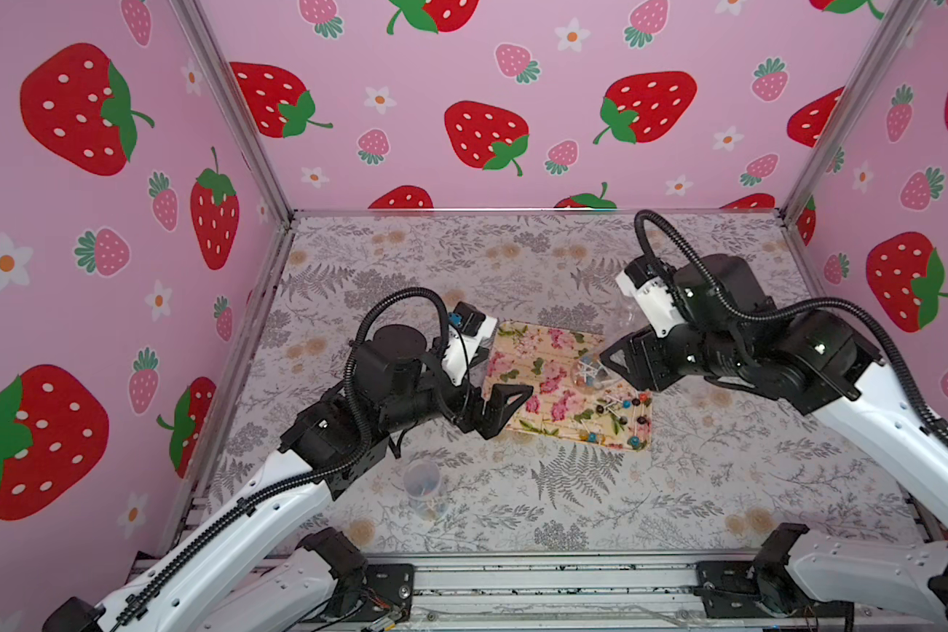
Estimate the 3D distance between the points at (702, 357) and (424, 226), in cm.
79.6
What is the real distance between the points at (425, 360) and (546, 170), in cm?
72.4
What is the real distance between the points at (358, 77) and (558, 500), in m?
0.836
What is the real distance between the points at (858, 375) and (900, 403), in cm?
3.6
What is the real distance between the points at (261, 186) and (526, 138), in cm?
59.5
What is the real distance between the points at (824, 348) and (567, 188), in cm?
79.8
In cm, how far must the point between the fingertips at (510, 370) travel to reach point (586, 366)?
11.4
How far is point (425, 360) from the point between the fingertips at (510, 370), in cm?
18.9
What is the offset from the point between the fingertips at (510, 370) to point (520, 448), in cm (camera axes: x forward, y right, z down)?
17.8, 1.7, 16.7
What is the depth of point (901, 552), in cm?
53.7
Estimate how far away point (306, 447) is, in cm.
51.7
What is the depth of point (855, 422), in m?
0.438
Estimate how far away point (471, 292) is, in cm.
110.2
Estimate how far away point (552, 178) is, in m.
1.212
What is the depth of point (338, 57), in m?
0.972
